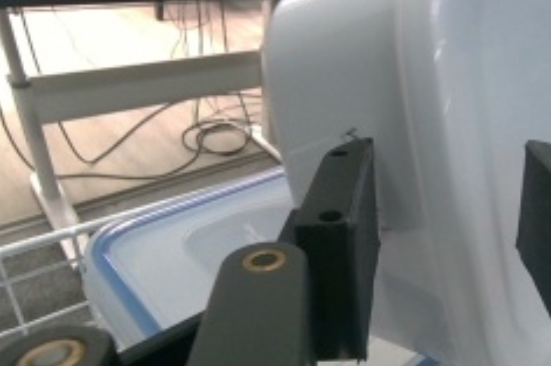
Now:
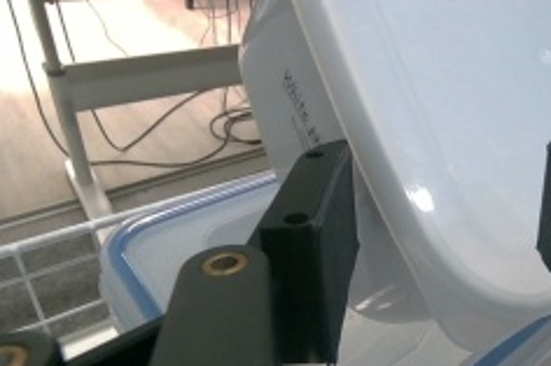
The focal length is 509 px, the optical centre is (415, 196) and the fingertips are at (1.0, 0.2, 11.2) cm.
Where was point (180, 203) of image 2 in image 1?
[159, 208]
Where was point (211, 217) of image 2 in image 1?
[189, 221]
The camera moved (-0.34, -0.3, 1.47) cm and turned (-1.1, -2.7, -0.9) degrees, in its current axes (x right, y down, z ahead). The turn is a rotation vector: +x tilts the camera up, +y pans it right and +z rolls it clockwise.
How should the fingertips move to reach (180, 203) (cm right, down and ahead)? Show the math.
Match in image 1: (159, 208)
Lens distortion: small
With the camera's turn undone = (159, 208) rotated by (1.1, 2.7, 0.9) degrees = (188, 194)
Disparity in y = 194 - 203 = -9 px, too small to triangulate
Depth ≈ 18.5 cm
Right of the camera = (x - centre x) · depth / focal length = (180 - 415) · 18.5 / 509 = -8.5 cm
Down from the camera = (y - centre y) · depth / focal length = (203 - 196) · 18.5 / 509 = 0.3 cm
Offset = (right, down, depth) - fingertips = (-8.5, 0.3, 18.5) - (1.0, 0.2, 11.2) = (-9.5, 0.1, 7.3) cm
Is that point where the fingertips would close? no
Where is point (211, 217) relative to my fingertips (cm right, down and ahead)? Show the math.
Match in image 1: (189, 221)
Lens distortion: small
With the camera's turn undone = (189, 221) rotated by (1.1, 2.7, 0.9) degrees = (217, 208)
Disparity in y = 208 - 217 = -9 px, too small to triangulate
Depth ≈ 18.1 cm
Right of the camera = (x - centre x) · depth / focal length = (211 - 415) · 18.1 / 509 = -7.3 cm
Down from the camera = (y - centre y) · depth / focal length = (217 - 196) · 18.1 / 509 = 0.7 cm
Offset = (right, down, depth) - fingertips = (-7.3, 0.7, 18.1) - (1.0, 0.2, 11.2) = (-8.3, 0.5, 6.9) cm
Is that point where the fingertips would close? no
